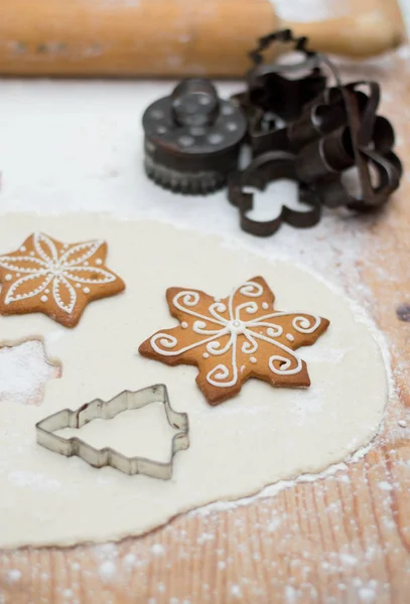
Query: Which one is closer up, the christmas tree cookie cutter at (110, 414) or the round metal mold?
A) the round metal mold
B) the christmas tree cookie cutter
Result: B
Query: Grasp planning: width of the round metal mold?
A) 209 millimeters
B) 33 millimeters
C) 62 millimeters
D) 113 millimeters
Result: C
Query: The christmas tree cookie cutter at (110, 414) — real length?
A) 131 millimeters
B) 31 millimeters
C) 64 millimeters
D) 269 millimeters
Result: C
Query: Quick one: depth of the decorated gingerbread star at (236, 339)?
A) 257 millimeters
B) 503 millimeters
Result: B
